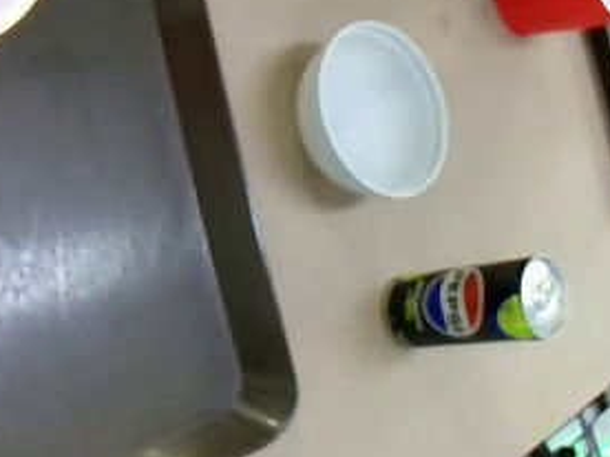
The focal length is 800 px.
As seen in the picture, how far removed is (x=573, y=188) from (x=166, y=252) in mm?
440

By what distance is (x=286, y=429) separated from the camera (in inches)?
16.78

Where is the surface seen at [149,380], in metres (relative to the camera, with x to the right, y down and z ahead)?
(-0.082, 0.079, 0.409)

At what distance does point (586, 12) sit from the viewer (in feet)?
2.03

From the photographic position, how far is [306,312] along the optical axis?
0.49 metres

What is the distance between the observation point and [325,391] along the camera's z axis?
0.49 metres

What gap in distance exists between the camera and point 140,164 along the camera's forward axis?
423mm

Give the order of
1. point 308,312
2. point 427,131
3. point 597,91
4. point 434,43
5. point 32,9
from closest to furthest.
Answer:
1. point 32,9
2. point 308,312
3. point 427,131
4. point 434,43
5. point 597,91

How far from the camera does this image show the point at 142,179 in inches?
16.63

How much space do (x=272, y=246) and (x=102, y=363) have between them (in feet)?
0.44

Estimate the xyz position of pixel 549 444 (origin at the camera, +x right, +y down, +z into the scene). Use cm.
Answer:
(28.4, 25.8, 89.4)

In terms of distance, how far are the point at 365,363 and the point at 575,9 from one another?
0.34 m

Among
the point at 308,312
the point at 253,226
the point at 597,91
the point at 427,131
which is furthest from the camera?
the point at 597,91

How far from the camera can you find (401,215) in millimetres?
558

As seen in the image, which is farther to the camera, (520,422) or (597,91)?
(597,91)

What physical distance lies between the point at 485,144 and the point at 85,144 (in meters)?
0.35

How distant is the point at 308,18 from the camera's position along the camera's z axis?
525mm

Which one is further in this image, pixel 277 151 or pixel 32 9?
pixel 277 151

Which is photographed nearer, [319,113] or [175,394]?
[175,394]

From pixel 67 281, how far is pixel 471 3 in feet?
1.42

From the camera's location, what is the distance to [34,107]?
0.39 meters

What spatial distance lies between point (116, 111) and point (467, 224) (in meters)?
0.30

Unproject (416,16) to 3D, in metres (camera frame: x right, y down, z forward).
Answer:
(0.085, -0.164, 0.601)
